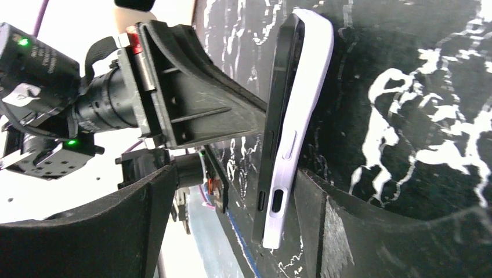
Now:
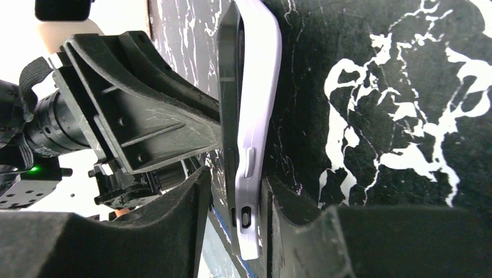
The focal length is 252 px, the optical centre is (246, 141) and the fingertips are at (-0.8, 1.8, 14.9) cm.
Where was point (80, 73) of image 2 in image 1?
[149, 52]
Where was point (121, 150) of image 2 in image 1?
[170, 125]
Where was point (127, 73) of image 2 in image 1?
[186, 58]
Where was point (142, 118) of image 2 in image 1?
[192, 100]
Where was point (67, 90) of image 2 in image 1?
[127, 66]
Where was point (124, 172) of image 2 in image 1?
[168, 147]
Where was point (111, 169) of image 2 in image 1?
[154, 144]
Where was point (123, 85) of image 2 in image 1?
[184, 67]
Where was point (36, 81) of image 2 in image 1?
[100, 57]
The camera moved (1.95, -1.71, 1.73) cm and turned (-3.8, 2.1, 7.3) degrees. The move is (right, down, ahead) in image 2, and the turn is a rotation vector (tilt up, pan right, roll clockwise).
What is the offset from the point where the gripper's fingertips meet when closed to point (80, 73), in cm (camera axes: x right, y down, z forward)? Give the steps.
Match in image 1: (149, 52)
Lens distortion: small
Without the rotation = (149, 52) rotated by (3.8, -2.1, -7.3) degrees = (124, 46)
Shift in x = 124 - 80 = 44 px
Pixels from centre = 124 - 246 = -122 px
Depth = (focal length · move right - pixels from centre · move ahead) / shift = (252 · 1.95 - (-122) · 1.73) / 44 = (491.4 - (-211.06)) / 44 = 702.46 / 44 = 16.0 cm
Right of the camera = (x - centre x) · depth / focal length = (80 - 246) · 16.0 / 252 = -10.5 cm
Down from the camera = (y - centre y) · depth / focal length = (73 - 141) · 16.0 / 252 = -4.3 cm
Offset = (right, down, depth) - fingertips = (-10.5, -4.3, 16.0) - (-0.8, 1.8, 14.9) = (-9.7, -6.1, 1.1) cm
Between the fingers? no
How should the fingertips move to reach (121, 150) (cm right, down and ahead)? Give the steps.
Match in image 1: (170, 125)
Lens distortion: small
Without the rotation = (170, 125) rotated by (3.8, -2.1, -7.3) degrees = (157, 118)
Shift in x = 157 - 121 = 36 px
Pixels from centre = 157 - 246 = -89 px
Depth = (focal length · move right - pixels from centre · move ahead) / shift = (252 · 1.95 - (-89) · 1.73) / 36 = (491.4 - (-153.97)) / 36 = 645.37 / 36 = 17.9 cm
Right of the camera = (x - centre x) · depth / focal length = (121 - 246) · 17.9 / 252 = -8.9 cm
Down from the camera = (y - centre y) · depth / focal length = (150 - 141) · 17.9 / 252 = 0.6 cm
Offset = (right, down, depth) - fingertips = (-8.9, 0.6, 17.9) - (-0.8, 1.8, 14.9) = (-8.1, -1.2, 3.0) cm
Between the fingers? no
